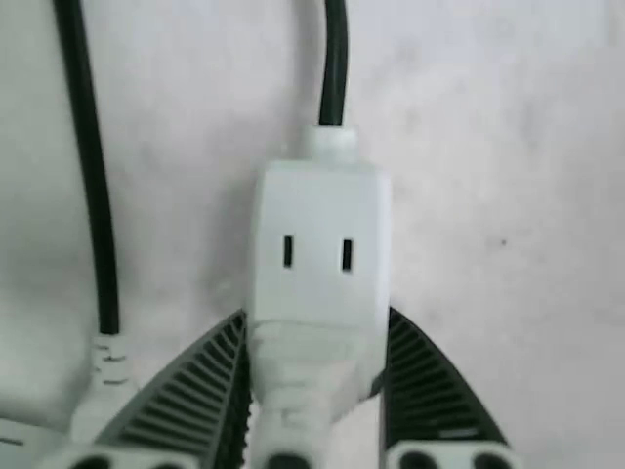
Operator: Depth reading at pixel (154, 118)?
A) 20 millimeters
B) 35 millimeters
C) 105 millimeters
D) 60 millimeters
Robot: C
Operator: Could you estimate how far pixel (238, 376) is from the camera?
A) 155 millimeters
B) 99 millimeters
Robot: B
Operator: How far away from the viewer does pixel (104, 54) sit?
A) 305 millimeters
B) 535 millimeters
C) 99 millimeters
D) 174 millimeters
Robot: C
